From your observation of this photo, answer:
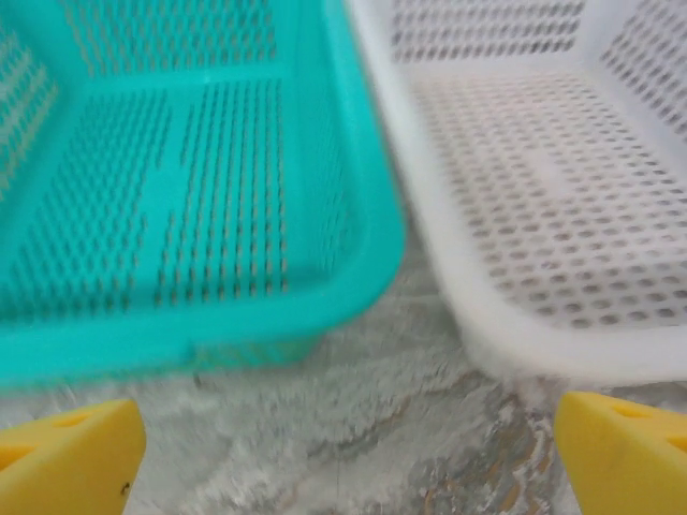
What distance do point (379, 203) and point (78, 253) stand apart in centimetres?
21.5

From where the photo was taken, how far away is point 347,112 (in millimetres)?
166

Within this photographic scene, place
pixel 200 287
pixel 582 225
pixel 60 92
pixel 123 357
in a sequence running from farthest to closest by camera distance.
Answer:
pixel 60 92 → pixel 582 225 → pixel 200 287 → pixel 123 357

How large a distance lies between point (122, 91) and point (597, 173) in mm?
386

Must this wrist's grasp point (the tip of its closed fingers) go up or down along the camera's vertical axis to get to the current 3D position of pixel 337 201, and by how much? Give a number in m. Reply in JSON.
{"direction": "up", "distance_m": 0.059}

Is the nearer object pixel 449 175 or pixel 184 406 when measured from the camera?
pixel 184 406

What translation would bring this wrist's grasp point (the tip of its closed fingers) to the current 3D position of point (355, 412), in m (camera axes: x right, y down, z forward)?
(0.004, 0.038, 0.105)

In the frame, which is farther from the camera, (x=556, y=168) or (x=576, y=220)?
(x=556, y=168)

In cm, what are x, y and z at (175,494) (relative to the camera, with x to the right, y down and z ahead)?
(-7.3, 10.2, 18.0)

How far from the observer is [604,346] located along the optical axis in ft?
0.340

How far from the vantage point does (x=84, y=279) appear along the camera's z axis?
0.245 metres

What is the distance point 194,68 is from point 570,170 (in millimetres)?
320

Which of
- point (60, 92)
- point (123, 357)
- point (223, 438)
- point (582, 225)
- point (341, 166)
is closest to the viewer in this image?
point (123, 357)

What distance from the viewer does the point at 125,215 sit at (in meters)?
0.276

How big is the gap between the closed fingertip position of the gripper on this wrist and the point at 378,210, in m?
0.064

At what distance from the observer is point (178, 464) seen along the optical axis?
18.7cm

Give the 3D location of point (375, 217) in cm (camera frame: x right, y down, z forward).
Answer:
(0.9, -1.3, 13.1)

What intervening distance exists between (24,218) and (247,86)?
0.654ft

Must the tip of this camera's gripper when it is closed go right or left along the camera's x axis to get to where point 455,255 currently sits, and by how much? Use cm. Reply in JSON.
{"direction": "right", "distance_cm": 3.1}

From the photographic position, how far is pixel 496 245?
250mm

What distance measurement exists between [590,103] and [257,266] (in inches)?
11.88

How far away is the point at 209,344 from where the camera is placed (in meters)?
0.111

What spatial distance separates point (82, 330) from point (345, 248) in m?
0.086

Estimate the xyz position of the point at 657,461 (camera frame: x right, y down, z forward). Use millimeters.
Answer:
(50, 32, 66)

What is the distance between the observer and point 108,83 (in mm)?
362

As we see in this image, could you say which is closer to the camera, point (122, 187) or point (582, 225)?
point (582, 225)

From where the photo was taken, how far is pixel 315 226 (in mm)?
254
